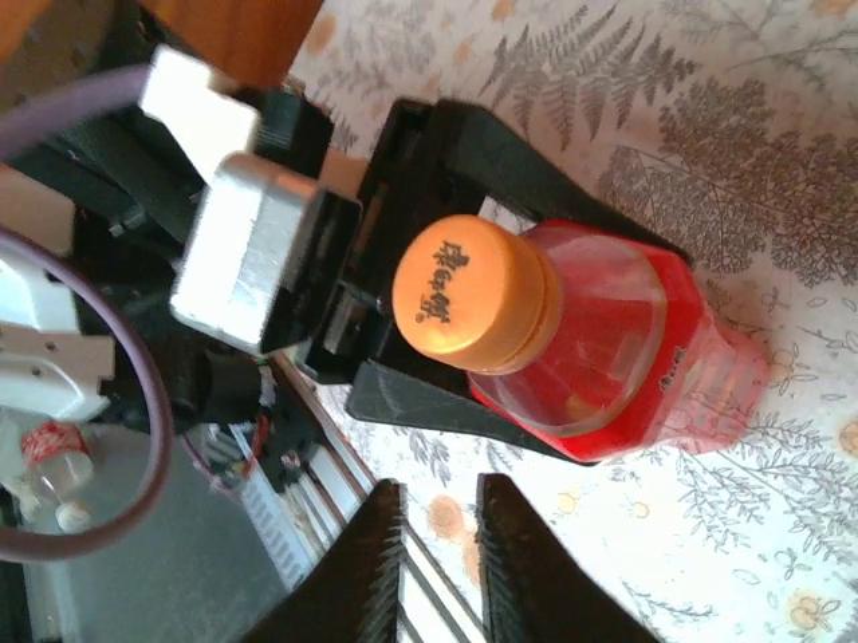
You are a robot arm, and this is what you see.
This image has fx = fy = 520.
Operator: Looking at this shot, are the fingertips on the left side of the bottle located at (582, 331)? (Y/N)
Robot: Y
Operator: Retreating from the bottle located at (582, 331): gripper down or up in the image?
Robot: down
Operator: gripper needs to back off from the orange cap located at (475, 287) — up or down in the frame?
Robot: down
